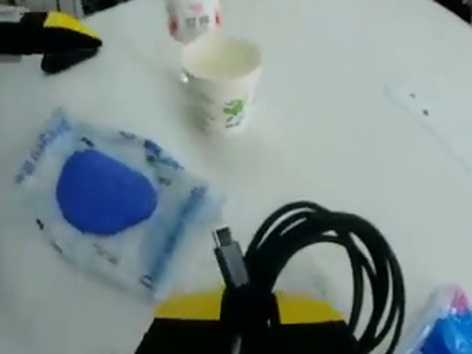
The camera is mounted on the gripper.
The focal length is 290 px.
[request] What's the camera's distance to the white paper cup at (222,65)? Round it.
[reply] Roughly 25 centimetres.
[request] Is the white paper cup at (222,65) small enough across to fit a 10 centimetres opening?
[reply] Yes.
